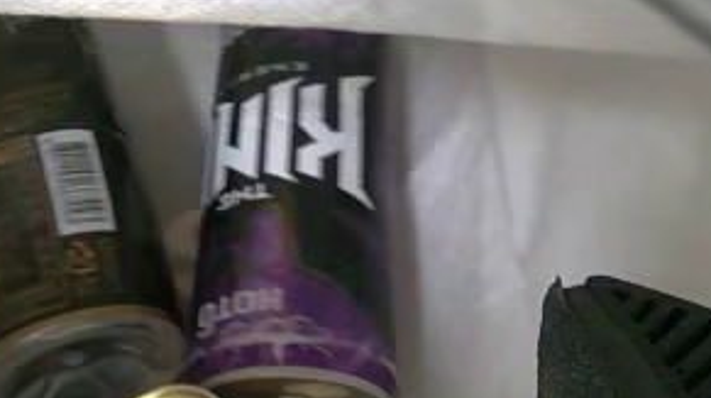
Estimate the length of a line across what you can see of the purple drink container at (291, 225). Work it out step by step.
Actual span ~ 4.8 cm
Edge pixels: (199, 241), (382, 241)
Apparent span = 382 - 199 = 183 px
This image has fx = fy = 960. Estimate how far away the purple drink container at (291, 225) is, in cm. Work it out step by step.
Depth = focal length * actual span / apparent span = 960 * 4.8 / 183 = 25.2 cm
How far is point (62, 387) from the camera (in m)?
0.245
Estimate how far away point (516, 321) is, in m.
0.288
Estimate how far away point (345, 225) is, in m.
0.243
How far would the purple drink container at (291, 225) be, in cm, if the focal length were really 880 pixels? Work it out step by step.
Depth = focal length * actual span / apparent span = 880 * 4.8 / 183 = 23.1 cm
